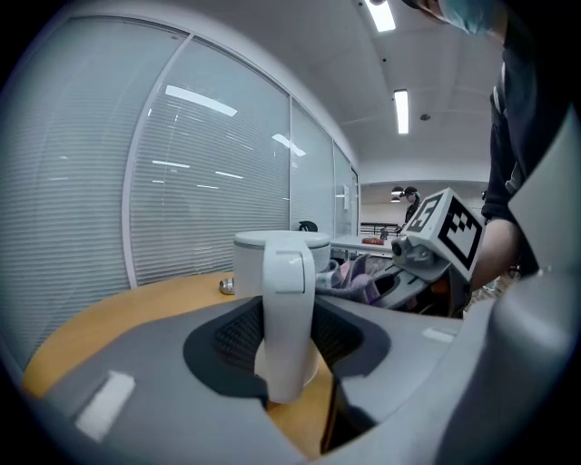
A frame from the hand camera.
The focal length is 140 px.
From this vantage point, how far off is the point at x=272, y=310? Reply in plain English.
The point at x=272, y=310 sits about 91 millimetres away.
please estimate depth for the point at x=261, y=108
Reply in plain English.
About 867 millimetres from the camera.
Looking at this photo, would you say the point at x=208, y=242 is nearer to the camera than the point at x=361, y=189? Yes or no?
yes
